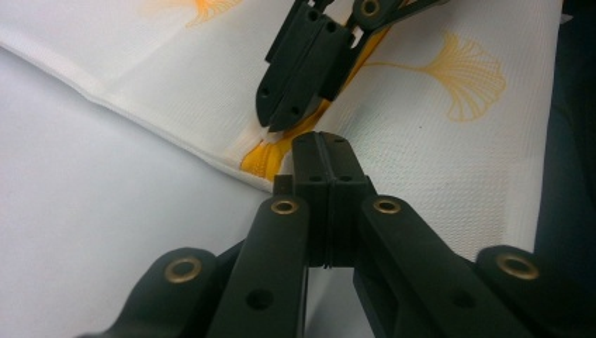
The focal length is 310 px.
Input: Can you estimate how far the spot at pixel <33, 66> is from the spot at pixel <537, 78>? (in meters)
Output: 0.224
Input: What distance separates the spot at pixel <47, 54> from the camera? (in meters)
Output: 0.129
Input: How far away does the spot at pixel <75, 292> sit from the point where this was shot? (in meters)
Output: 0.089
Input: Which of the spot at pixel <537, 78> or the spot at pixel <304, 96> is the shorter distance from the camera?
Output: spot at pixel <304, 96>
